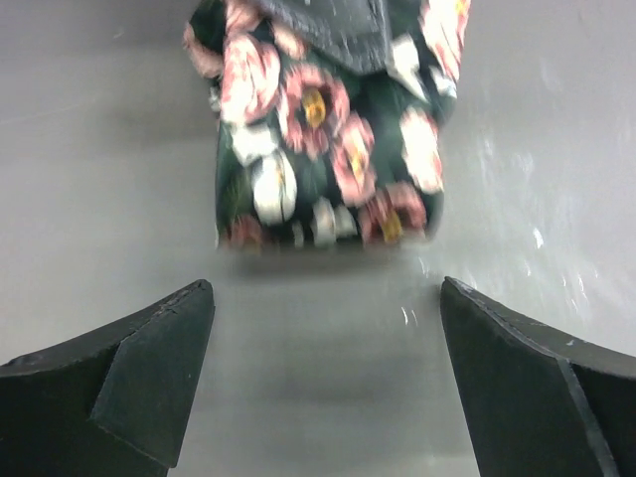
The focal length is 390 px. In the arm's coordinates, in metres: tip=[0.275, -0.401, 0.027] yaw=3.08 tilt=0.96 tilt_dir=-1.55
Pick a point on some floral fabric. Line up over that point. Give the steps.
Floral fabric: pixel (328, 154)
Where the gripper would land: (327, 288)
Gap right in the picture ≈ 0.008 m
Gap up in the picture ≈ 0.039 m
Picture right, in the arm's axes = (cos(yaw), sin(yaw)) = (cos(3.08), sin(3.08)) = (-0.998, 0.062)
Picture up, in the arm's axes = (-sin(yaw), cos(yaw)) = (-0.062, -0.998)
Move = gap right × picture right + gap up × picture up = 0.008 × (-0.998, 0.062) + 0.039 × (-0.062, -0.998) = (-0.010, -0.038) m
New position = tip + move = (0.275, -0.401) + (-0.010, -0.038) = (0.265, -0.439) m
Length of the move = √((-0.010)² + (-0.038)²) = 0.039 m
Already lined up (within 0.02 m)? 0.039 ≥ 0.02, so no
